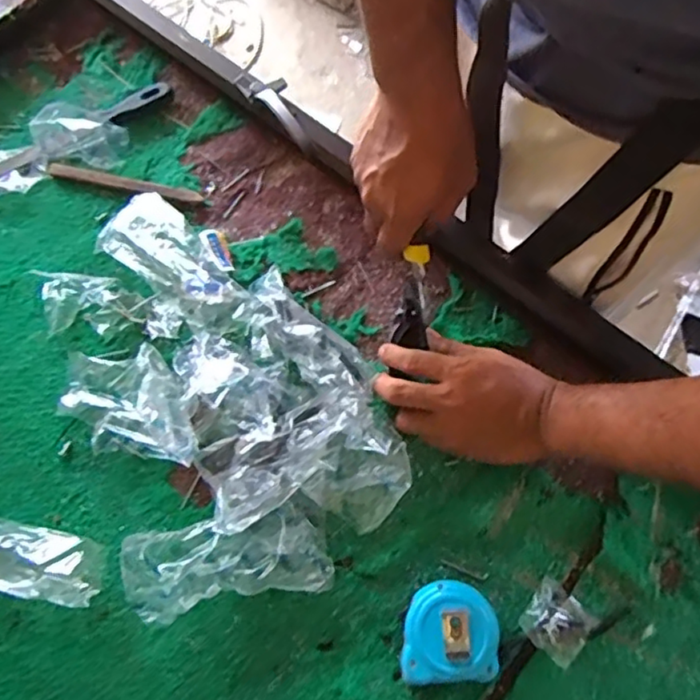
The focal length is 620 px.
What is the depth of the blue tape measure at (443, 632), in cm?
45.2
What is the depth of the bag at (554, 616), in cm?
46.3
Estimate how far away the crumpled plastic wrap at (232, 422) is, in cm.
52.0
